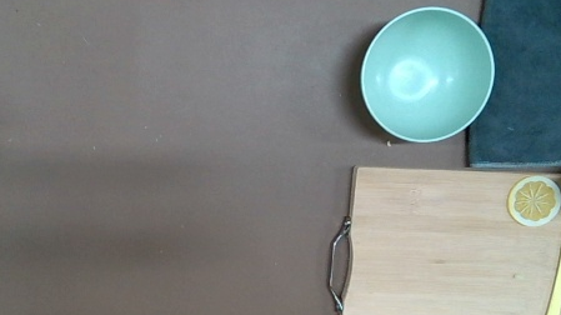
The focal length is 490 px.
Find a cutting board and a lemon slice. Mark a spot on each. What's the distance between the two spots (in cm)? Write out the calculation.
Cutting board: pixel (452, 280), depth ≈ 56.5 cm
Lemon slice: pixel (536, 198), depth ≈ 54.3 cm
Offset in the image plane ≈ 12.9 cm
Depth offset = 56.5 - 54.3 = 2.2 cm
Distance = √(offset in the image plane² + depth offset²) = √(12.9² + 2.2²) = 13.1 cm
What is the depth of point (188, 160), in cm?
55.8
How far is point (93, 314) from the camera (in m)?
0.590
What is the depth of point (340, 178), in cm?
55.8
